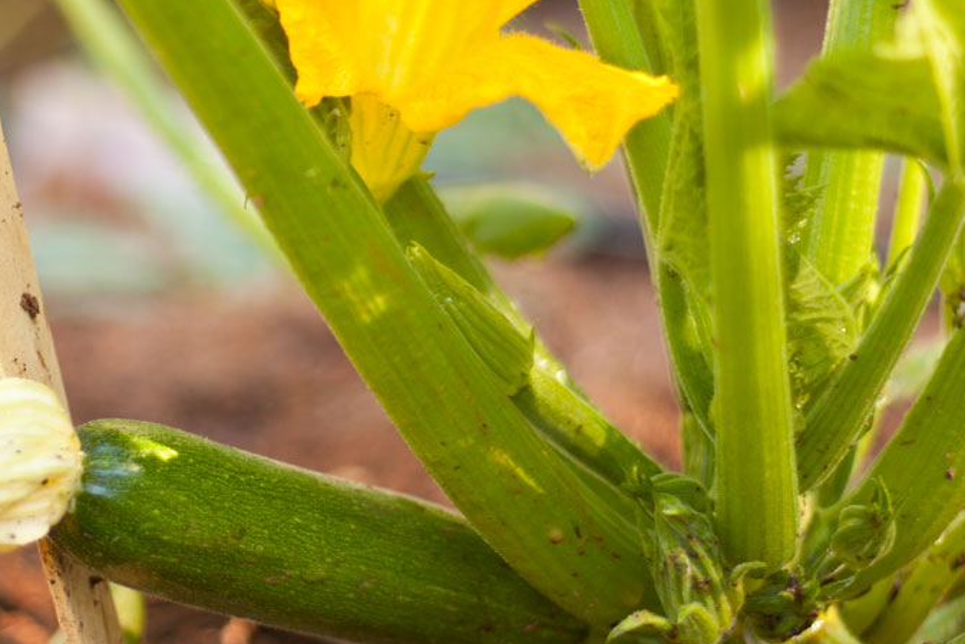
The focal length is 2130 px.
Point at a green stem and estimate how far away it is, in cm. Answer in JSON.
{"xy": [605, 23], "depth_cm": 52.1}
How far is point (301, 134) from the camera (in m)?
0.45
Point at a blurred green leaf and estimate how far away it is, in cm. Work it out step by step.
Pixel: (509, 217)
Opposite edges: (443, 202), (574, 227)
Apparent size = sqrt((574 - 443)^2 + (227 - 202)^2) = 133 px
Physical size ≈ 4.1 cm
Distance = focal length * physical size / apparent size = 2130 * 4.1 / 133 = 65.7 cm
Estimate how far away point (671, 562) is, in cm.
49.3
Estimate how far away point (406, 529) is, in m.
0.54
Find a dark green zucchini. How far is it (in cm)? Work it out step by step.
Pixel: (303, 550)
Opposite edges: (83, 485), (582, 636)
Apparent size = sqrt((582 - 83)^2 + (636 - 485)^2) = 521 px
Physical size ≈ 12.8 cm
Distance = focal length * physical size / apparent size = 2130 * 12.8 / 521 = 52.3 cm
